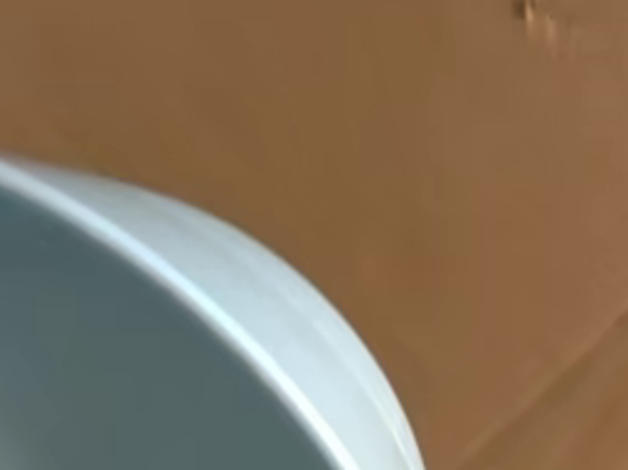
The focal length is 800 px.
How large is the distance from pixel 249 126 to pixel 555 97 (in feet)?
0.45

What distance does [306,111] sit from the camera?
1.188ft

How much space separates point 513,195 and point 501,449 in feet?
0.39

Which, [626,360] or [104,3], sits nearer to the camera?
[626,360]

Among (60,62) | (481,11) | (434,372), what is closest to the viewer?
(481,11)

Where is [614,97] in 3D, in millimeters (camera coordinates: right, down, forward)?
(122, -56, 317)

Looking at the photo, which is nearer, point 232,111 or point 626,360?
point 626,360

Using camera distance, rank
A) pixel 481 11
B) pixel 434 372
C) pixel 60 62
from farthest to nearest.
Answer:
1. pixel 60 62
2. pixel 434 372
3. pixel 481 11

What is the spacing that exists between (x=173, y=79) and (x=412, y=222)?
5.03 inches

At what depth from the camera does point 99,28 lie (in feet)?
1.28

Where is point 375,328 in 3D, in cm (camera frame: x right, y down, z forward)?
(2.9, 4.4, 37.1)

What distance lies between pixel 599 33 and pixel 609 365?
14.1 centimetres

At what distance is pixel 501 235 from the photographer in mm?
343

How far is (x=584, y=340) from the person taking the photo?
33.9 centimetres

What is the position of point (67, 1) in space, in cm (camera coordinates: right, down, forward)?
(-11.1, -10.7, 39.6)

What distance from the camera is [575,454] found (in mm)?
349

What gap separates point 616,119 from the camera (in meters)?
0.32

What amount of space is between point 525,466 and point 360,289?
0.11m

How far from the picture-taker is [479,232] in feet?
1.14

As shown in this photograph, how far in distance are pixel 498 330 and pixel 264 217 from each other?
0.392 feet

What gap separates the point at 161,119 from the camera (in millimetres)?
389

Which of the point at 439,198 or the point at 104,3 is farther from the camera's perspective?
the point at 104,3

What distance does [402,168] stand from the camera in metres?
0.35
